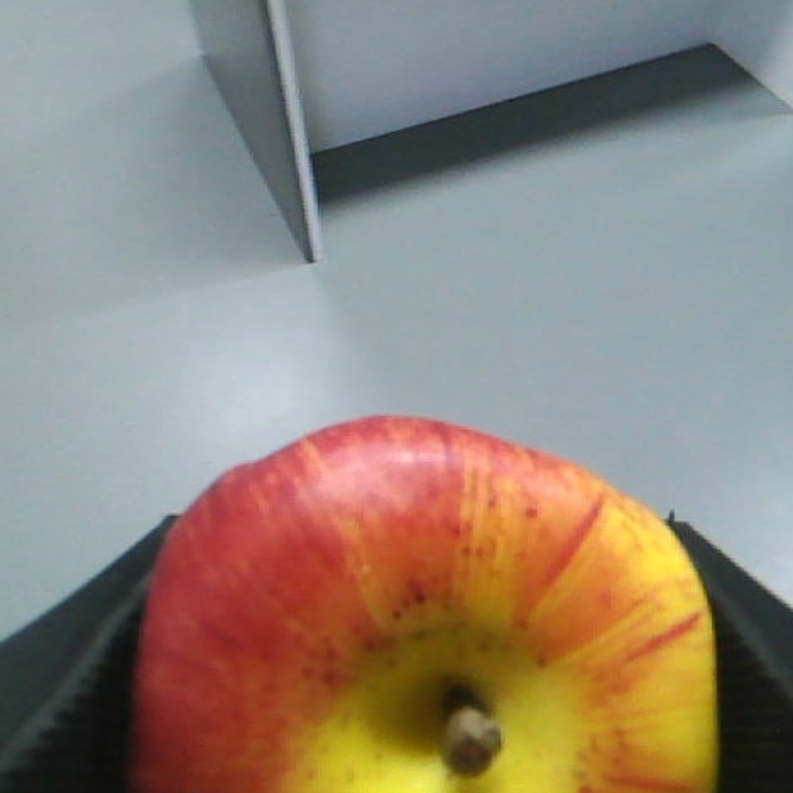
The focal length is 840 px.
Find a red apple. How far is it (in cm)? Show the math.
Pixel: (404, 607)
Edges: (146, 609), (707, 609)
Size in the image = 707 - 146 = 561 px
Real size: about 6.0 cm
Distance = focal length * real size / size in the image = 840 * 6.0 / 561 = 9.0 cm
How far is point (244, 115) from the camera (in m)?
1.735
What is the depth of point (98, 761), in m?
0.081
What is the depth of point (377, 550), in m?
0.085
